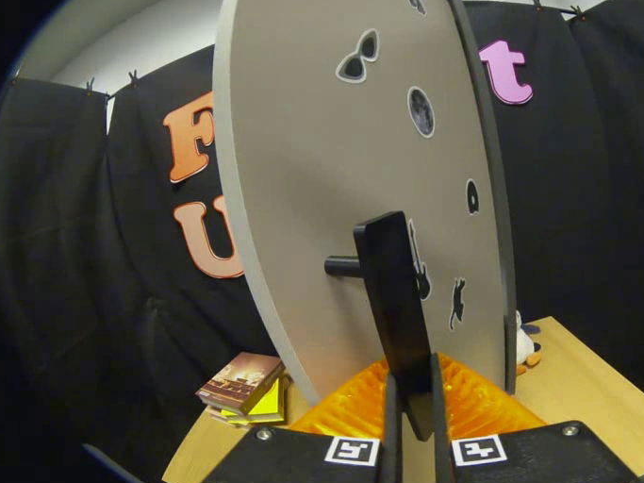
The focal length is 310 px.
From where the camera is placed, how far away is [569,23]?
19.30 inches

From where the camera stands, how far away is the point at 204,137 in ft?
2.736

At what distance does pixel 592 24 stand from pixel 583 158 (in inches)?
21.38

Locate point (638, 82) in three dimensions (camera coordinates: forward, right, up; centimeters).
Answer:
(37.5, 79.2, 51.0)

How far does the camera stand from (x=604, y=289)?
0.654 meters

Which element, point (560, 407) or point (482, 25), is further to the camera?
point (482, 25)

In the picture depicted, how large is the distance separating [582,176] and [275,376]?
1.046m

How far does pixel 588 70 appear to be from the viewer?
52.1 centimetres

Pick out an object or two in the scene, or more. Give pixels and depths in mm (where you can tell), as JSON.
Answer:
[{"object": "wooden table", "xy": [601, 405], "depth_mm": 326}, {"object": "shoe cabinet door", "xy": [317, 189]}]

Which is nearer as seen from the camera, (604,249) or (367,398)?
(367,398)

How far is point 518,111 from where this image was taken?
2.000 feet

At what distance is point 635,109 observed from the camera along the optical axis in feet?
1.403

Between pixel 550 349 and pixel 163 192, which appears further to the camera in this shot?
pixel 163 192

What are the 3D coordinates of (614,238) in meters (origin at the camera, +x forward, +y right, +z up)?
(0.612, 0.848, 0.001)

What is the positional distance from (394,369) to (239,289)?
2.880 feet

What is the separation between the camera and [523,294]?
724 mm

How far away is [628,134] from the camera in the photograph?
0.481 metres

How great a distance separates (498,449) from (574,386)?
635 millimetres
